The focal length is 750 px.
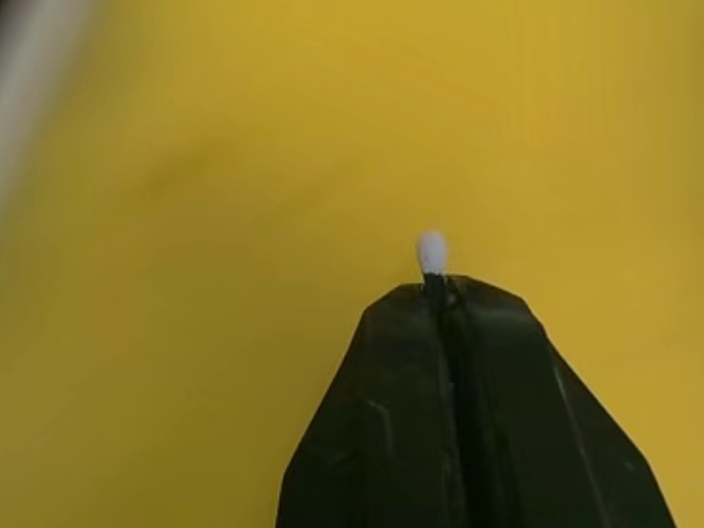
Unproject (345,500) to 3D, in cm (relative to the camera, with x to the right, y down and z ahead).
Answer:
(-0.1, 1.9, 6.3)

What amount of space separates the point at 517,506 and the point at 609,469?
0.033 ft

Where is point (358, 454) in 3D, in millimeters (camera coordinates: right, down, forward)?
(1, 16, 66)

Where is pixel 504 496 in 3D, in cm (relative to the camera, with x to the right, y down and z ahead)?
(1.2, 1.9, 6.2)

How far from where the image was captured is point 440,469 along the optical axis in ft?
0.208

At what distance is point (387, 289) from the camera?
117 mm

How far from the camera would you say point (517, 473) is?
6.2 cm

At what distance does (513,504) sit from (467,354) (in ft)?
0.058

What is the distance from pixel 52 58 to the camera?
109 millimetres

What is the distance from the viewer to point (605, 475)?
6.4cm

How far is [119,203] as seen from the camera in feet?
0.363

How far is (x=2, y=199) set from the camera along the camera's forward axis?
0.106 m

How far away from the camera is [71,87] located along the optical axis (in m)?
0.110

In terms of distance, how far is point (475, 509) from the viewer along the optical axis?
65mm
